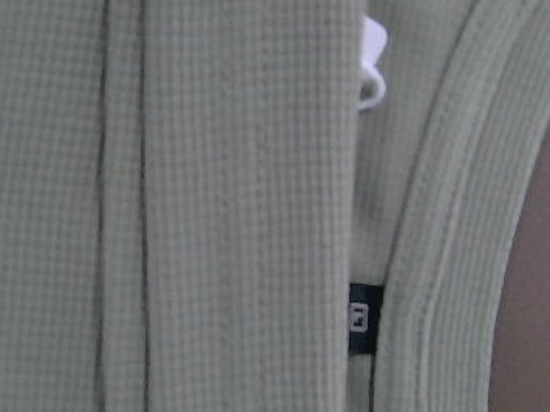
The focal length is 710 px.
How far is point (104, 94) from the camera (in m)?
0.134
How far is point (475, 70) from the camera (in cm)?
14.5
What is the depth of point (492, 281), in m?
0.151
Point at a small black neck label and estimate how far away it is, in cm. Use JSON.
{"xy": [363, 295], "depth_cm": 14.9}
